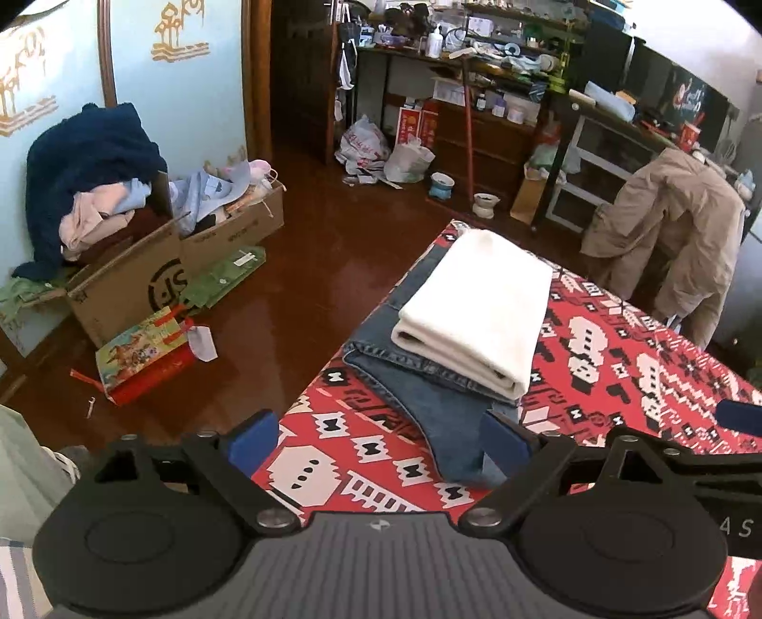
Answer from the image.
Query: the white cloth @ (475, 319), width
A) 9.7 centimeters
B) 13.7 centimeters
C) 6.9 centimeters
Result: B
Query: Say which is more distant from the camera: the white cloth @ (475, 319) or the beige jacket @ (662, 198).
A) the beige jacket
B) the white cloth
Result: A
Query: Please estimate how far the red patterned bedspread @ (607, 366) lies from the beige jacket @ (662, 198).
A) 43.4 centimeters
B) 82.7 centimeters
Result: B
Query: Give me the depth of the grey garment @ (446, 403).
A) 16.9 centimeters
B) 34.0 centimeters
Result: B
